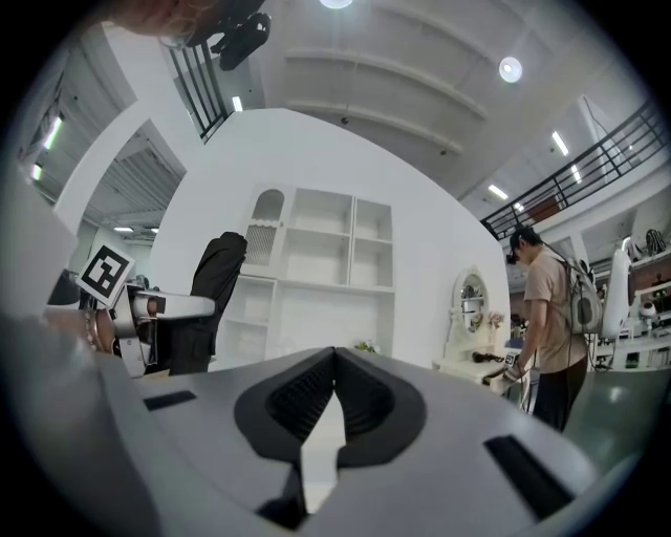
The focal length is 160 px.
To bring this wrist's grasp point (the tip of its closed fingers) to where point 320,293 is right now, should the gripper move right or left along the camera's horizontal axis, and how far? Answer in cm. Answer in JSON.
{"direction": "left", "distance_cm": 11.3}

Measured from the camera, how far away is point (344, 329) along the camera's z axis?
1.051 metres

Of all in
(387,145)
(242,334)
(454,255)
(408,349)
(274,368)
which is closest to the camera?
(274,368)

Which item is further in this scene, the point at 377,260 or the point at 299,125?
the point at 299,125

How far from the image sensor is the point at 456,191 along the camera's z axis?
4.130 meters

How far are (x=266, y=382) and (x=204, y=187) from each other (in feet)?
5.880

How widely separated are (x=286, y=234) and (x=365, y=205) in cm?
58.7

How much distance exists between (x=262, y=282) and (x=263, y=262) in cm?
12.3

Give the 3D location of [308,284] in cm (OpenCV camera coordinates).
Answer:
(-16.4, 9.0, 88.3)

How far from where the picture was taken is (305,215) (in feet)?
3.936

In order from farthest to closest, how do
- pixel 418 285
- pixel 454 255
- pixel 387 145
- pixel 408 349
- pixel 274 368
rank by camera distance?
pixel 387 145, pixel 454 255, pixel 418 285, pixel 408 349, pixel 274 368

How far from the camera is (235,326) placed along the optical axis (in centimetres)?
86.6

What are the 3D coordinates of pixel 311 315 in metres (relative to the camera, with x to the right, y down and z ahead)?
(-0.175, 0.314, 1.041)

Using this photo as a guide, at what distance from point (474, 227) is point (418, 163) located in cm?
362.3

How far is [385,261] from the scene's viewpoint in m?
1.071

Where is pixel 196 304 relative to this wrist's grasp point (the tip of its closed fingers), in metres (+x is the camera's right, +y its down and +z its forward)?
(-0.173, -0.007, 0.053)

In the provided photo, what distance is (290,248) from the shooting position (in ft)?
3.629

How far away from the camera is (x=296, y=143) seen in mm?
1389

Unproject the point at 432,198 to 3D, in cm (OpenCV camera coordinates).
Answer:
(104.6, -77.6, 150.6)

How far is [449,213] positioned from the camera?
4.934 ft

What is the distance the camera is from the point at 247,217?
878 millimetres

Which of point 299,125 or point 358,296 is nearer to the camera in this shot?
point 358,296

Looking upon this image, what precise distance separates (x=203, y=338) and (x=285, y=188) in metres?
1.031

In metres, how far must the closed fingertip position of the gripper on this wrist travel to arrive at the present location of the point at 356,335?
1.044

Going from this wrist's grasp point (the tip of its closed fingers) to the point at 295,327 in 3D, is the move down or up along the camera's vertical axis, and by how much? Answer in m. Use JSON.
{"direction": "down", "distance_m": 0.341}

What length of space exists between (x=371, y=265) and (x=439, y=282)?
0.674 meters
